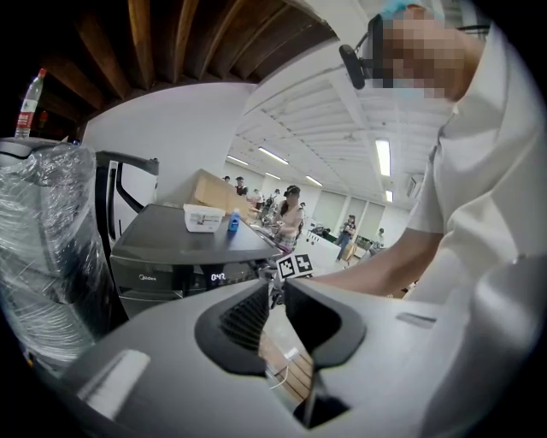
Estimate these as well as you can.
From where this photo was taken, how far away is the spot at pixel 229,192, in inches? 48.1 in
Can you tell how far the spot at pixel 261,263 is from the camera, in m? 0.465 m
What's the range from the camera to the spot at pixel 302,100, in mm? 1510 mm
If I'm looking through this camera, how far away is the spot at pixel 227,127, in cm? 142.3 cm
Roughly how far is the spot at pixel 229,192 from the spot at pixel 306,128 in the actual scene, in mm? 2096 mm
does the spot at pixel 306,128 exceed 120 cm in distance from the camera yes
